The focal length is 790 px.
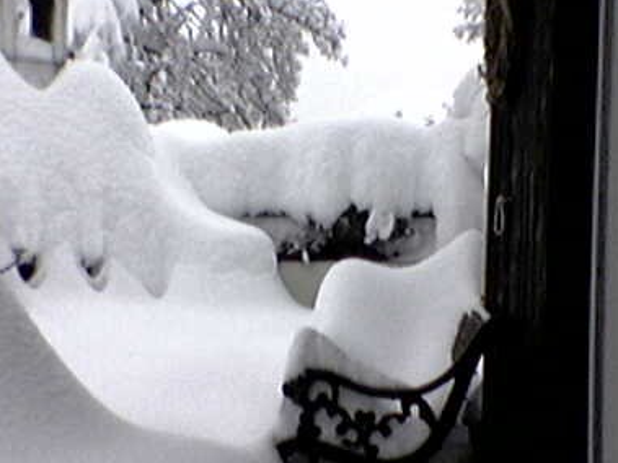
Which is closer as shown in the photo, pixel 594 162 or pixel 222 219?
pixel 594 162

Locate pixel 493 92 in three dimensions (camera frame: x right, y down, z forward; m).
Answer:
(0.56, -0.42, 2.42)

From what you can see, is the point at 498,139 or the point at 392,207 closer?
the point at 498,139

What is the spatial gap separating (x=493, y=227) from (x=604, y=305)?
3.70 ft

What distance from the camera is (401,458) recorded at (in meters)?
1.99

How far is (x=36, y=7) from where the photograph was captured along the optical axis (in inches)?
271

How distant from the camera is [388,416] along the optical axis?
2016 millimetres

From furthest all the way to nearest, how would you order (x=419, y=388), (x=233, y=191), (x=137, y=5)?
(x=137, y=5) → (x=233, y=191) → (x=419, y=388)

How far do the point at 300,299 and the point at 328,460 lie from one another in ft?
12.9

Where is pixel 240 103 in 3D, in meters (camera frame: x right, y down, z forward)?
(-1.23, -2.29, 14.30)

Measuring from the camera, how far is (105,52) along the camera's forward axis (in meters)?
11.4

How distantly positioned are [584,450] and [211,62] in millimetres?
13317

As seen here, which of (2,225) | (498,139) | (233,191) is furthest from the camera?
(233,191)

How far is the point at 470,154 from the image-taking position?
15.8ft

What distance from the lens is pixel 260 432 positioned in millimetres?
2213

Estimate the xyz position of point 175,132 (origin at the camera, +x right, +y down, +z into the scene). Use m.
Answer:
(-1.12, -0.82, 6.65)

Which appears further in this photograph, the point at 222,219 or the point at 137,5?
the point at 137,5

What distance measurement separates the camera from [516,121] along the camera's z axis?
218 cm

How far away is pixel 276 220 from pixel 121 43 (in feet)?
21.3

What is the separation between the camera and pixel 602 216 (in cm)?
147

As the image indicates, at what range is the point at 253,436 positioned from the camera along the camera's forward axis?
2188 millimetres

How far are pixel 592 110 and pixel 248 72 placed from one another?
13045 mm

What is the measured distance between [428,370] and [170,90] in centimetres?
1198
